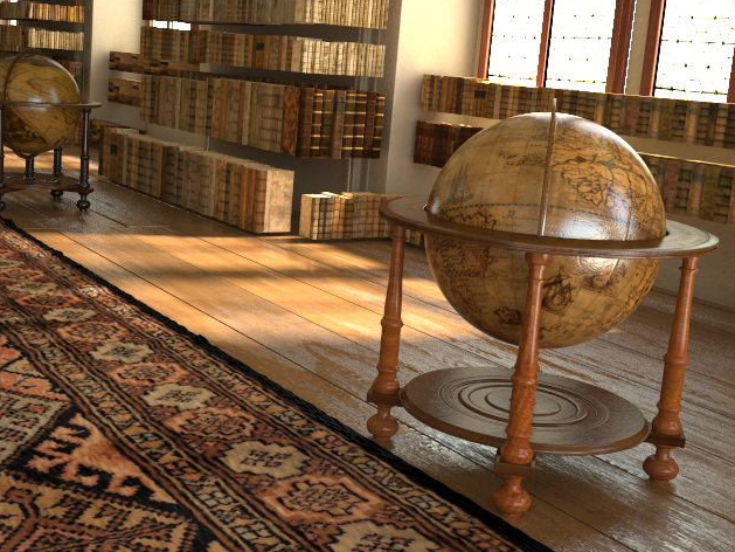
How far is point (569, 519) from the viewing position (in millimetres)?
3704

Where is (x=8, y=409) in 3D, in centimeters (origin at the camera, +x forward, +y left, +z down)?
(418, 147, 55)

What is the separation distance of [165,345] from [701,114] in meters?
3.90

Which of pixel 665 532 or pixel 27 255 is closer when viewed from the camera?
pixel 665 532

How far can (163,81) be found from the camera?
11108mm

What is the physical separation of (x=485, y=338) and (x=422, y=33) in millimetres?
4090

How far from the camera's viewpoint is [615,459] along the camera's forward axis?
4347 mm

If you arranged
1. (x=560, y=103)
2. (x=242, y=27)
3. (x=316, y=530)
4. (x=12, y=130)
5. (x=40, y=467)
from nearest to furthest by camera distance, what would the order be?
(x=316, y=530)
(x=40, y=467)
(x=560, y=103)
(x=12, y=130)
(x=242, y=27)

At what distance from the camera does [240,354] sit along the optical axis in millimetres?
5331

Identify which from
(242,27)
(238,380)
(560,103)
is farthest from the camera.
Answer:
(242,27)

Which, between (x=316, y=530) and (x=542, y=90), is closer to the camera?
(x=316, y=530)

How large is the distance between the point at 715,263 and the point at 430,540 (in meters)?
4.98

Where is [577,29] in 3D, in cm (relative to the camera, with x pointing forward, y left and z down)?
(863, -174, -204)

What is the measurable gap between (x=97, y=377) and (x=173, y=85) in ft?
22.1

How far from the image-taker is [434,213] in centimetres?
391

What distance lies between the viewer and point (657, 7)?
789cm

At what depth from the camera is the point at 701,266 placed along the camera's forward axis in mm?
7785

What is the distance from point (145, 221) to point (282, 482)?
5789 millimetres

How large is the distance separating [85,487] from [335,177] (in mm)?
6665

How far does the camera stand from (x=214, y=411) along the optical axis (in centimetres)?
439

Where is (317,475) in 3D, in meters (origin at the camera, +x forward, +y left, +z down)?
(3.81, 0.19, 0.73)

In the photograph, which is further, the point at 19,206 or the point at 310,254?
the point at 19,206

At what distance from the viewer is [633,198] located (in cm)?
370
